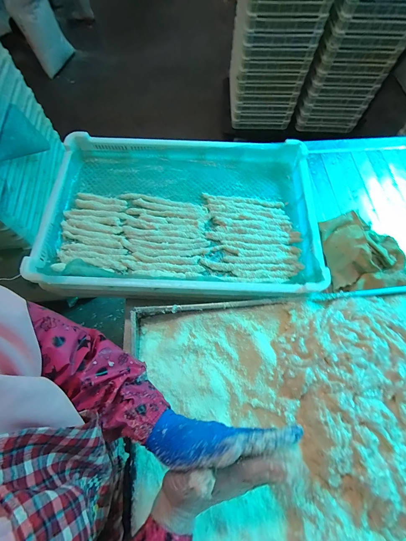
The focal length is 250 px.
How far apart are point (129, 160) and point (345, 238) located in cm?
57.7

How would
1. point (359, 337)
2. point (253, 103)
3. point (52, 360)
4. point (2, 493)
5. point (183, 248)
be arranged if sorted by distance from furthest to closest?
1. point (253, 103)
2. point (183, 248)
3. point (359, 337)
4. point (52, 360)
5. point (2, 493)

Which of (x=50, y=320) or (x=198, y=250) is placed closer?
(x=50, y=320)

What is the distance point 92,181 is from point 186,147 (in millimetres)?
254

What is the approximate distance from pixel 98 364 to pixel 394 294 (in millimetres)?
572

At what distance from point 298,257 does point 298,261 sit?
0.011m

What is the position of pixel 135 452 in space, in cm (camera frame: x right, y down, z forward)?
(-10.6, 28.7, 38.8)

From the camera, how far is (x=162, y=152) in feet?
2.115

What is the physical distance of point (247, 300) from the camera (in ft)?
1.623

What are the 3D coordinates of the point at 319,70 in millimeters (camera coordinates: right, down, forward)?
(660, -1140, 1396)

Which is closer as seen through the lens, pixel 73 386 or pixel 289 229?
pixel 73 386

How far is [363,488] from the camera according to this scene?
35.7cm

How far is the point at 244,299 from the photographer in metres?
0.498

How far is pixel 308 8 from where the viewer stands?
1158 mm

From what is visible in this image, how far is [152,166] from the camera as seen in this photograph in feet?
2.065

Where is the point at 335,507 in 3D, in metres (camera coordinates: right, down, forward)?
(0.196, 0.352, 0.364)

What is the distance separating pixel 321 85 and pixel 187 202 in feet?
4.886

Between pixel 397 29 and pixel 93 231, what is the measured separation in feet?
5.853

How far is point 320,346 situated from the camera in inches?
17.13

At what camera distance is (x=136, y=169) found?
0.632 meters

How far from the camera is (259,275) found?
0.513 metres

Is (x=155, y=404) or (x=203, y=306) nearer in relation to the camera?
(x=155, y=404)

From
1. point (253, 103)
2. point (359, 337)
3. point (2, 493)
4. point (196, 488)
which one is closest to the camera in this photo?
point (2, 493)
